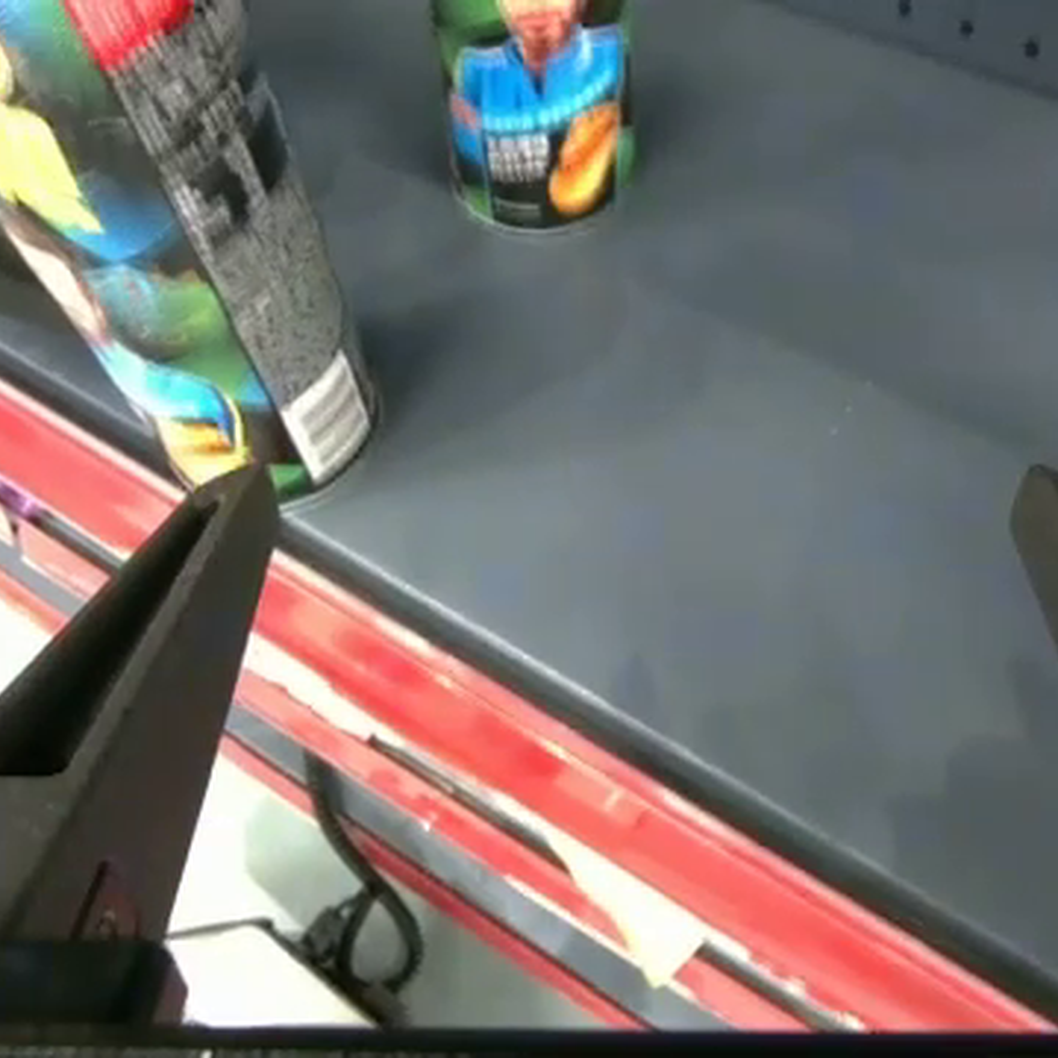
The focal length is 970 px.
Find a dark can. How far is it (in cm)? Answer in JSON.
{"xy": [533, 54], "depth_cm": 26.2}
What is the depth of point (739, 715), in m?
0.24
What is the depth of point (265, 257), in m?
0.21
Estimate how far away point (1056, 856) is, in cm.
22.5
